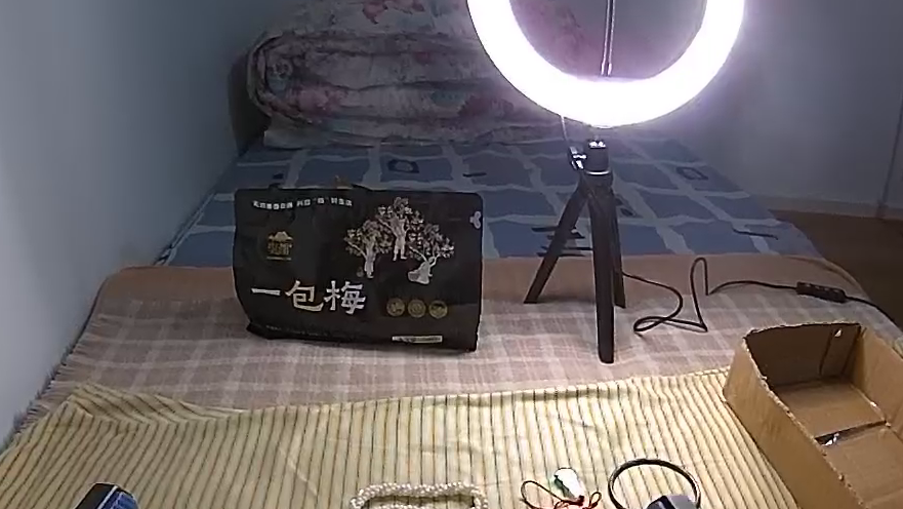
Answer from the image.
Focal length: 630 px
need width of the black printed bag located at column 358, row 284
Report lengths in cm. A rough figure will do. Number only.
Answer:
15
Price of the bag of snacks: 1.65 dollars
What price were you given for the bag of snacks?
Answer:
1.65 dollars
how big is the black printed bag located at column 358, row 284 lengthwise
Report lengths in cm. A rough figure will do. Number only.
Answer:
24
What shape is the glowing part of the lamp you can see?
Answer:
It is shaped like a ring.
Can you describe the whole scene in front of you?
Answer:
I see a bed covered with patterned cloths, with a folded floral quilt at the far end. A black printed bag stands near a lit ring light on a black tripod, and an open cardboard box sits on the right. Closest to me are a string of pale beads, a pendant on a red cord, a dark hoop and a couple of dark objects partly out of view.
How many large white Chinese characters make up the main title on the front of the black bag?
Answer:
Three characters
